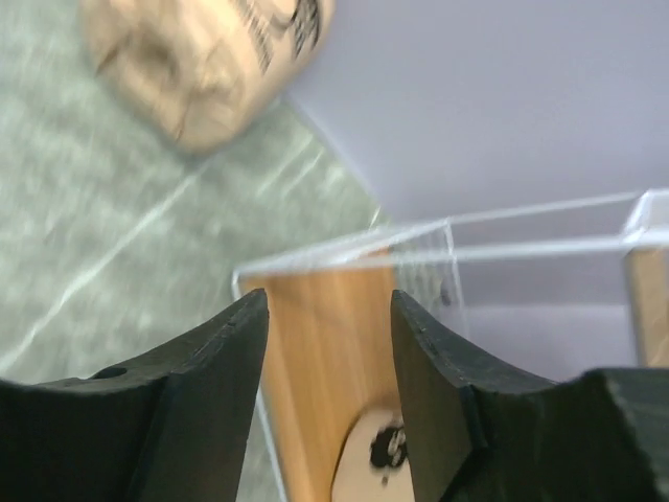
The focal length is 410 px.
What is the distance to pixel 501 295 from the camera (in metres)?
0.517

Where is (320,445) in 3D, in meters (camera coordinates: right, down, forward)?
(-0.018, 0.160, 0.333)

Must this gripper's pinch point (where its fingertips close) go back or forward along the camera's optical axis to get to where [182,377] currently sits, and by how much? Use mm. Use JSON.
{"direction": "back", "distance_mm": 75}

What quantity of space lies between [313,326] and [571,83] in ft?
0.863

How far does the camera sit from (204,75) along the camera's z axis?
7.62 inches

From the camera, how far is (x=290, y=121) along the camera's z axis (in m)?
0.357

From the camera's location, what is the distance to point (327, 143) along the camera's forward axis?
0.395 metres

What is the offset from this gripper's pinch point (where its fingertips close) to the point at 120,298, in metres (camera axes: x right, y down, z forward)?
(-0.123, 0.011, 0.088)

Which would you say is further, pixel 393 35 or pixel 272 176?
pixel 272 176

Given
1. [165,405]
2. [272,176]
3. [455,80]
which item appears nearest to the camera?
[165,405]

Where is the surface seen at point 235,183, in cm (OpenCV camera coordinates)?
(-8.0, -4.9, 30.7)

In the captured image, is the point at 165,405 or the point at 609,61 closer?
the point at 165,405

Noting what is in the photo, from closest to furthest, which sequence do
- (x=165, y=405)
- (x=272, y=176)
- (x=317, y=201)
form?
(x=165, y=405) → (x=272, y=176) → (x=317, y=201)

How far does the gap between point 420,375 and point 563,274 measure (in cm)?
42.5

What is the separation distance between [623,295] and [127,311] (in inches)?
18.58

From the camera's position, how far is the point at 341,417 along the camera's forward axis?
1.165ft

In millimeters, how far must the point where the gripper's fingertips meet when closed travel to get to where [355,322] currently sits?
238

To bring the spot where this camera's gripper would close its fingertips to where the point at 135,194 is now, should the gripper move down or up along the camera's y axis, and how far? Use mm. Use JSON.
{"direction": "up", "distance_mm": 52}

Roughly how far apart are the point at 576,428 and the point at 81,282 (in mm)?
247

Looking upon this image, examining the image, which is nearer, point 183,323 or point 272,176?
point 183,323

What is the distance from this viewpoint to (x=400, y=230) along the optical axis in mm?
374

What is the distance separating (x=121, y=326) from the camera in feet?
0.775

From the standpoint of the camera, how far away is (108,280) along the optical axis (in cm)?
23.3

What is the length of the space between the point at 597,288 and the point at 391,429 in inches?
11.13

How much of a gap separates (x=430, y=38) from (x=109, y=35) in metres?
0.199

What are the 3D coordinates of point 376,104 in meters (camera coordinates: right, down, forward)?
(0.029, -0.122, 0.348)

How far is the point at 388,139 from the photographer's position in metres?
0.379
